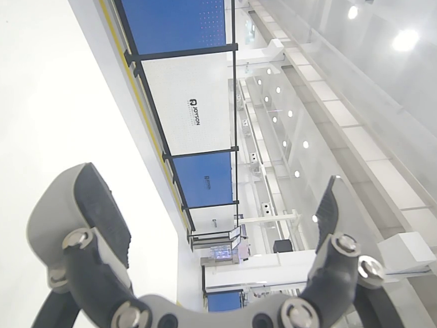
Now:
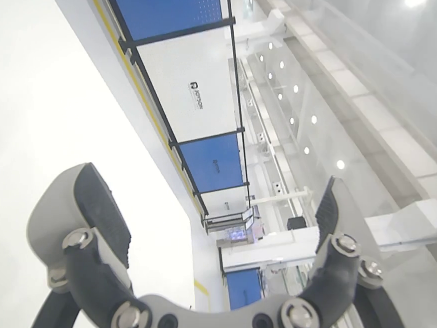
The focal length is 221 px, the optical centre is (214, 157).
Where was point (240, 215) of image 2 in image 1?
[227, 233]
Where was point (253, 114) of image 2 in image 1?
[247, 133]
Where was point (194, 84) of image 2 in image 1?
[193, 101]
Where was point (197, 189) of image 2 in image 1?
[186, 204]
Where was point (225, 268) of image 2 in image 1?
[207, 288]
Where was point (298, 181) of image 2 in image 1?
[286, 204]
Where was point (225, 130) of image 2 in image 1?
[219, 147]
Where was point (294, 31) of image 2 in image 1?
[291, 61]
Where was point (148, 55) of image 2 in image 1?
[152, 70]
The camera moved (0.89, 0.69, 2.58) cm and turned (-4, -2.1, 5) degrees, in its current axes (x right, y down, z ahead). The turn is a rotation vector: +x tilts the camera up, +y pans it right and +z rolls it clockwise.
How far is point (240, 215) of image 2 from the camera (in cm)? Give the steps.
Match in image 1: (227, 233)
Lens distortion: small
Corrected for the turn = (227, 233) rotated by (4, 2.1, -5) degrees = (241, 215)
Shift in x = 241 − 240 = 1 px, too small to triangulate
Depth by eye ≈ 321.0 cm
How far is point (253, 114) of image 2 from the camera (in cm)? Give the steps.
Match in image 1: (247, 133)
Lens distortion: small
Corrected for the turn = (247, 133) rotated by (4, 2.1, -5) degrees = (253, 114)
Shift in x = 253 − 253 = 0 px, too small to triangulate
Depth by eye ≈ 573.0 cm
